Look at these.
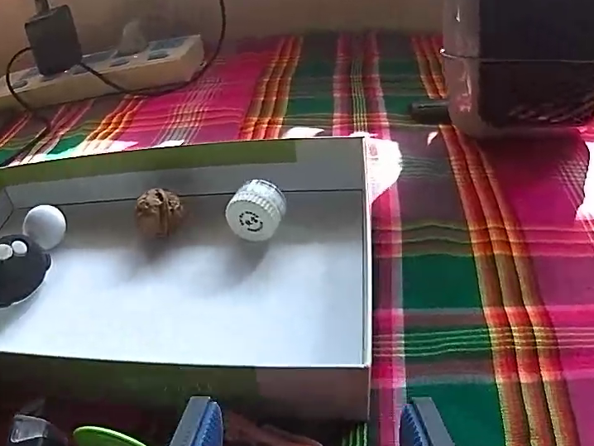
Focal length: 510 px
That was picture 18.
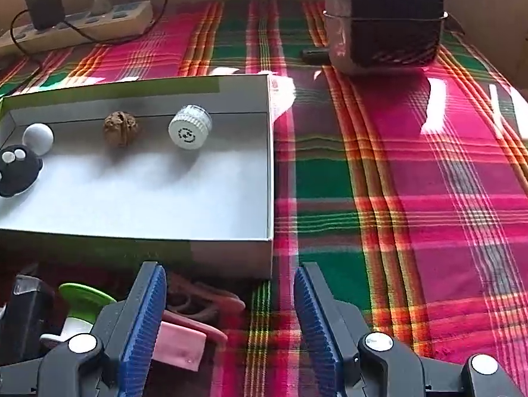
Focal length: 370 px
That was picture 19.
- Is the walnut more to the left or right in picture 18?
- left
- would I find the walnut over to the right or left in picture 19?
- left
